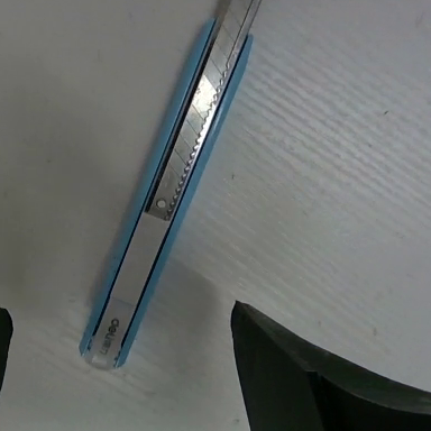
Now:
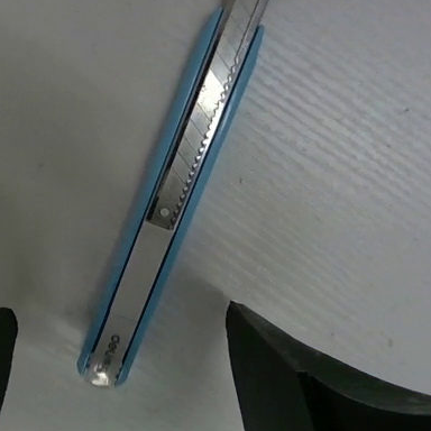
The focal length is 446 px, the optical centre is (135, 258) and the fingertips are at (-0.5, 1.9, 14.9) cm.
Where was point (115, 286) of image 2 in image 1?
[115, 273]
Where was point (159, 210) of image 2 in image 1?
[157, 202]
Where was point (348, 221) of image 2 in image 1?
[333, 216]
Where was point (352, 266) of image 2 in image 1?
[338, 258]
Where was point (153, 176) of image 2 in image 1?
[151, 172]
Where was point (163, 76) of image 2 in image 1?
[161, 80]
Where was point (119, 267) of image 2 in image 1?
[119, 255]
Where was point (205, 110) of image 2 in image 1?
[199, 111]
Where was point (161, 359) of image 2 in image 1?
[157, 344]
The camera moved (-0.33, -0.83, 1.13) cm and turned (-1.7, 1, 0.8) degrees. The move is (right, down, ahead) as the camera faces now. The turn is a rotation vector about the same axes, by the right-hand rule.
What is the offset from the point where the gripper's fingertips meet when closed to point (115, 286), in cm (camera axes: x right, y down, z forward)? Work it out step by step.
Match in image 1: (115, 273)
Lens distortion: small
Corrected for the turn = (115, 273) rotated by (1.7, -1, -0.8) degrees = (107, 260)
Disparity in y = 260 - 286 = -26 px
Pixels from centre = 260 - 258 = 2 px
Depth = (focal length * move down - pixels from centre * move ahead) / disparity = (446 * (-0.83) - 2 * 1.13) / (-26) = (-370.18 - 2.26) / (-26) = -372.44 / (-26) = 14.3 cm
Right of the camera = (x - centre x) * depth / focal length = (115 - 135) * 14.3 / 446 = -0.6 cm
Down from the camera = (y - centre y) * depth / focal length = (286 - 258) * 14.3 / 446 = 0.9 cm
Offset = (right, down, depth) - fingertips = (-0.6, 0.9, 14.3) - (-0.5, 1.9, 14.9) = (-0.1, -1.0, -0.6) cm
Between the fingers? maybe
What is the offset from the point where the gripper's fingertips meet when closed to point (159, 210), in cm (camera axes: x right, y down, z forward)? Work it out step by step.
Match in image 1: (157, 202)
Lens distortion: small
Corrected for the turn = (157, 202) rotated by (1.7, -1, -0.8) degrees = (148, 188)
Disparity in y = 188 - 210 = -22 px
Pixels from centre = 188 - 258 = -70 px
Depth = (focal length * move down - pixels from centre * move ahead) / disparity = (446 * (-0.83) - (-70) * 1.13) / (-22) = (-370.18 - (-79.1)) / (-22) = -291.08 / (-22) = 13.2 cm
Right of the camera = (x - centre x) * depth / focal length = (159 - 135) * 13.2 / 446 = 0.7 cm
Down from the camera = (y - centre y) * depth / focal length = (210 - 258) * 13.2 / 446 = -1.4 cm
Offset = (right, down, depth) - fingertips = (0.7, -1.4, 13.2) - (-0.5, 1.9, 14.9) = (1.2, -3.3, -1.7) cm
Between the fingers? no
